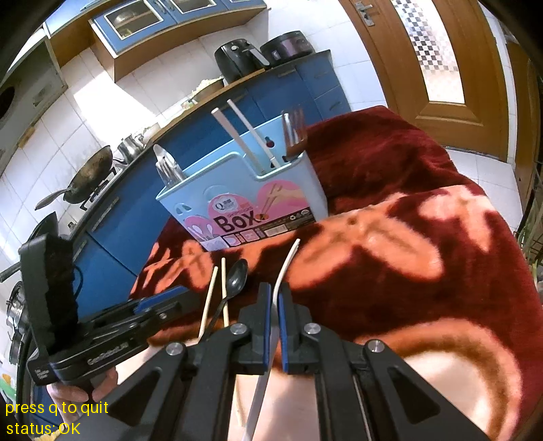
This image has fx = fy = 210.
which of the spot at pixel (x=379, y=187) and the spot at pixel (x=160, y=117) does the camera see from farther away spot at pixel (x=160, y=117)
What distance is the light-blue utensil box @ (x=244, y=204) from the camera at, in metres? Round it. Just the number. 0.22
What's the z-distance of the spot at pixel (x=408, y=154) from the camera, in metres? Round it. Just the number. 0.21
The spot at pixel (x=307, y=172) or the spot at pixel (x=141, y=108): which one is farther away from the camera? spot at pixel (x=141, y=108)
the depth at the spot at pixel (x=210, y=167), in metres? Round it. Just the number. 0.19
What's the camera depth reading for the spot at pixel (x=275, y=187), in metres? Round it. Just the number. 0.20
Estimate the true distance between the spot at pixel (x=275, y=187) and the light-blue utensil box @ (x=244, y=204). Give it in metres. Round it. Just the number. 0.04
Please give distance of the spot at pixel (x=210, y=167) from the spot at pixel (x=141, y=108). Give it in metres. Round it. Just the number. 1.16
